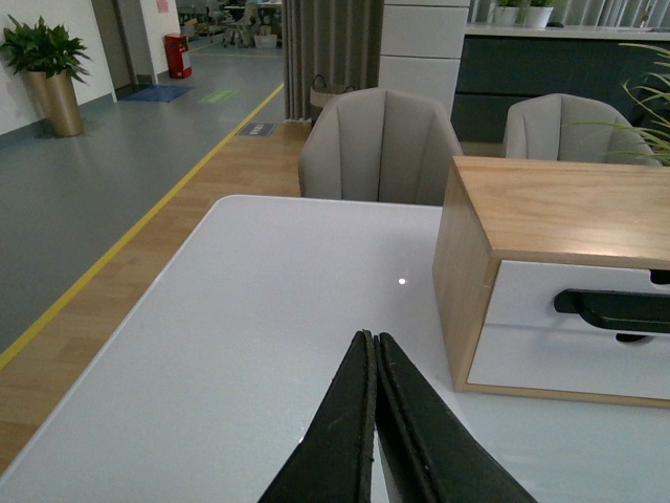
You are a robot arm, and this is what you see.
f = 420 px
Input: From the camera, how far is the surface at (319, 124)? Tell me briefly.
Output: The range from the camera to the surface at (319, 124) is 110.9cm.
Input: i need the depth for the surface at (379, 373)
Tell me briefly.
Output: From the lens, the surface at (379, 373) is about 8.2cm away.
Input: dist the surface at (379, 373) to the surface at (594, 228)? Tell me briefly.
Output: The distance from the surface at (379, 373) to the surface at (594, 228) is 44.5cm.
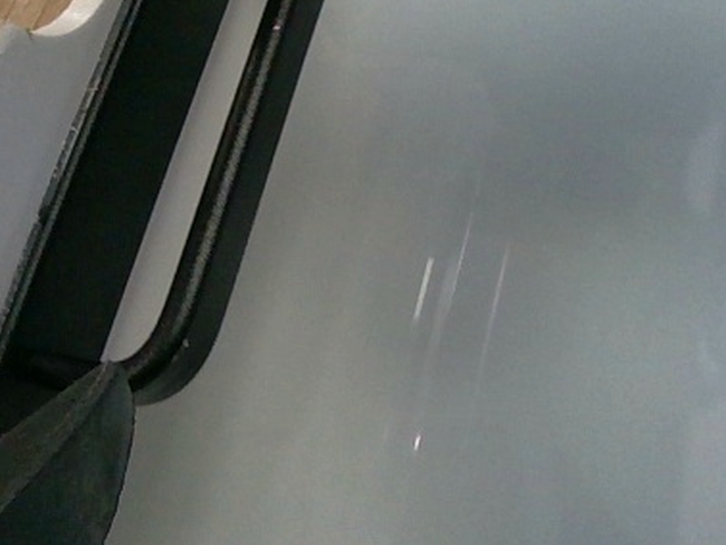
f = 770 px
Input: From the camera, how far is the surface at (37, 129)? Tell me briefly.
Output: The range from the camera to the surface at (37, 129) is 14.2cm.
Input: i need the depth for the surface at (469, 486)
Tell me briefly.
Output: From the lens, the surface at (469, 486) is about 28.5cm away.
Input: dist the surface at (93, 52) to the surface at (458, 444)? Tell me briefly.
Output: The distance from the surface at (93, 52) to the surface at (458, 444) is 19.8cm.
